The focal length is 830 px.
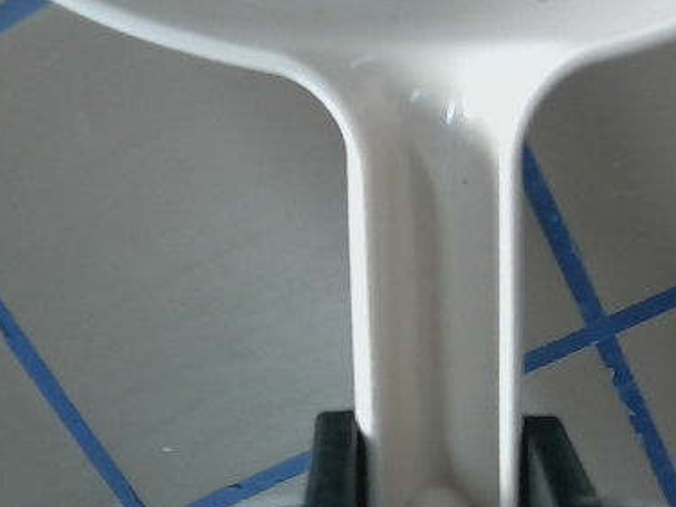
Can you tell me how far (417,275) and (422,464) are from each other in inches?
1.35

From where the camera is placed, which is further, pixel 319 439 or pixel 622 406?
pixel 622 406

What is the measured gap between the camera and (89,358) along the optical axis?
37.2cm

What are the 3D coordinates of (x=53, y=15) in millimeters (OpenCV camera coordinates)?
(-111, -93, 333)

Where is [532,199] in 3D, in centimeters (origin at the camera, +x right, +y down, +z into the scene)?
(8.1, -2.3, 34.5)

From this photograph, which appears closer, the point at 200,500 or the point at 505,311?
the point at 505,311

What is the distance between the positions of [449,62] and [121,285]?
9.69 inches

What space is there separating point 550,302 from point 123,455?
0.670 feet

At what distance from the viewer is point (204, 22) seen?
15.5 cm

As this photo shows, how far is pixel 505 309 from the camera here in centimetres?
14.5

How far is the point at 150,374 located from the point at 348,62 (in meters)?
0.255

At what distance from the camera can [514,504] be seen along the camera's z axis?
14.4 cm

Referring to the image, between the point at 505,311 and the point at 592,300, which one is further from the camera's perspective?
the point at 592,300

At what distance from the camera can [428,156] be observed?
148 millimetres

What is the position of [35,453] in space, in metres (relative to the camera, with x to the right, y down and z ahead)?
(-0.138, 0.092, 0.386)

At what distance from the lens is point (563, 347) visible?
361 millimetres

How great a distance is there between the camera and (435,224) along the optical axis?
148 millimetres

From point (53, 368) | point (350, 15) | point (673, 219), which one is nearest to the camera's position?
point (350, 15)

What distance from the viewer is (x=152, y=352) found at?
370mm

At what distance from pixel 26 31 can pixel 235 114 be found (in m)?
0.087

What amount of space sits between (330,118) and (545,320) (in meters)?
0.126

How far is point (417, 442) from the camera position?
0.150m

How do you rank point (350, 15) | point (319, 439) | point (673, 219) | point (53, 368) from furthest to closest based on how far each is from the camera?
point (53, 368) → point (673, 219) → point (350, 15) → point (319, 439)
